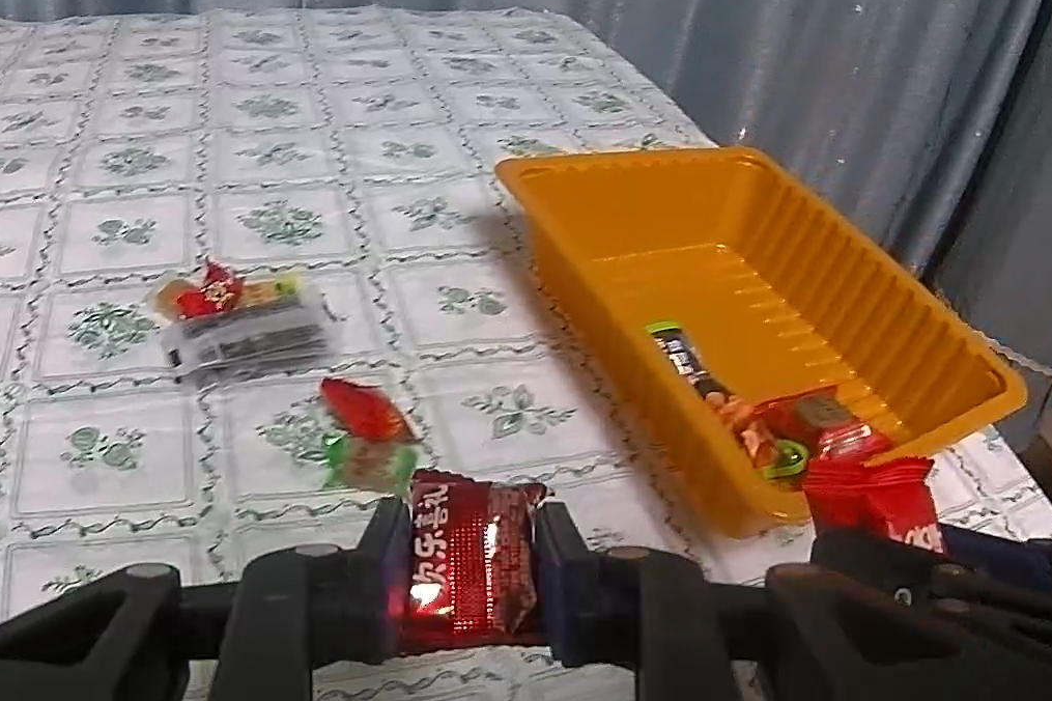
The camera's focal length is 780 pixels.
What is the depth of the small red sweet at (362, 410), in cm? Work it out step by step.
Real span ≈ 4.4 cm
Opposite edges: (330, 377), (394, 442)
Apparent span = √((394 - 330)² + (442 - 377)²) = 91 px
Depth = focal length × real span / apparent span = 780 × 4.4 / 91 = 37.7 cm
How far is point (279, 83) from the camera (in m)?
0.65
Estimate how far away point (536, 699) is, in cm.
27.2
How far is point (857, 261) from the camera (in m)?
0.45
